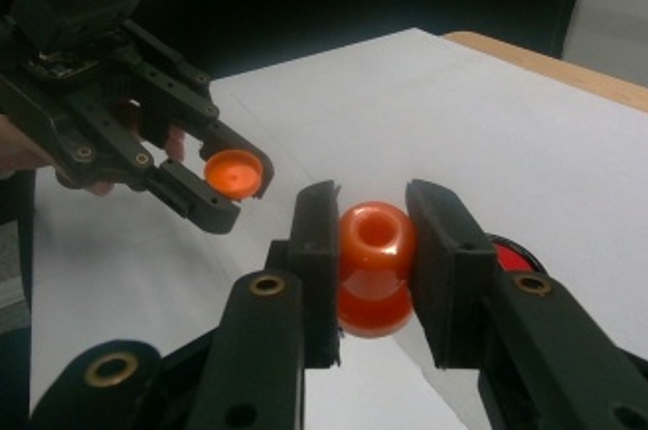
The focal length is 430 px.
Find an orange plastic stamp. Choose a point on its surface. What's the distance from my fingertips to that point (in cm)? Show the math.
Where the fingertips would meet: at (369, 217), depth ≈ 11.2 cm
Orange plastic stamp: at (232, 166), depth ≈ 20.4 cm
Ahead = object depth − fingertip depth = 20.4 − 11.2 = 9.2 cm
Right of the fingertips ≈ -5.8 cm
Down from the fingertips ≈ -1.9 cm
Distance = √(ahead² + right² + down²) = √(9.2² + (-5.8)² + (-1.9)²) = 11.0 cm
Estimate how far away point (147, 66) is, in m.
0.216
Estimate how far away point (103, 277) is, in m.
0.269
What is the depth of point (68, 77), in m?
0.185
